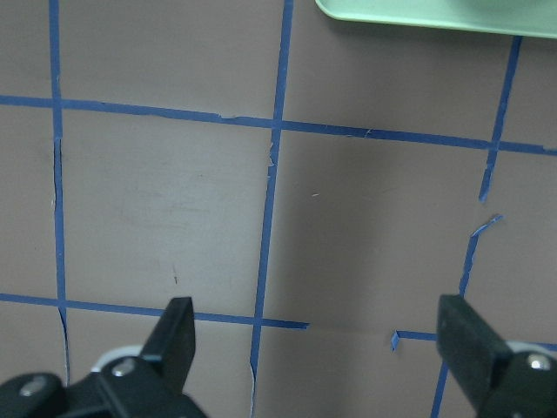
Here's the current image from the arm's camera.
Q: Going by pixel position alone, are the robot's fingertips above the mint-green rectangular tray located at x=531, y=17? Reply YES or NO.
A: NO
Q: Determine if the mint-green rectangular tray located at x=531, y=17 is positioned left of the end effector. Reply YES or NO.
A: NO
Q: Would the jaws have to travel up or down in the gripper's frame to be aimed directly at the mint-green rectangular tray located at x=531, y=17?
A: up
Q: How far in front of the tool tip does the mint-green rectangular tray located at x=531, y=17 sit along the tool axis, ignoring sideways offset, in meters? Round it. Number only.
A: 0.30
